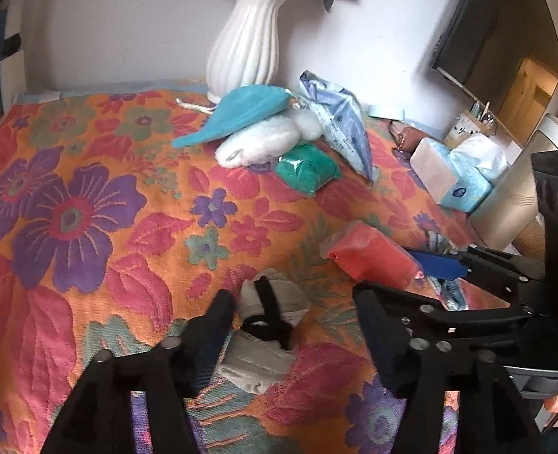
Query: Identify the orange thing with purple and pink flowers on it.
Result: It is a floral tablecloth.
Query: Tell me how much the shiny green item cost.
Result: I can't tell from the photo.
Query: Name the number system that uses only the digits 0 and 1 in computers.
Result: Binary
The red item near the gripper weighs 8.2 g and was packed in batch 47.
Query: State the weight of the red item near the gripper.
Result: 8.2 g
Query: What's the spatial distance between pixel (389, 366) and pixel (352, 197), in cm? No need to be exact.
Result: 17 cm.
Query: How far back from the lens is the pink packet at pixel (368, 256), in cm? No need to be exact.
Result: 15 cm.
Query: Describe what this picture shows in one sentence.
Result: A black gripper reaches over a table with a bright floral covering, where a pale bundle tied with a black band, a red packet and various other small items are lying.
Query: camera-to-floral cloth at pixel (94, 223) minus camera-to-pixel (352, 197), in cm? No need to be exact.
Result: -9 cm.
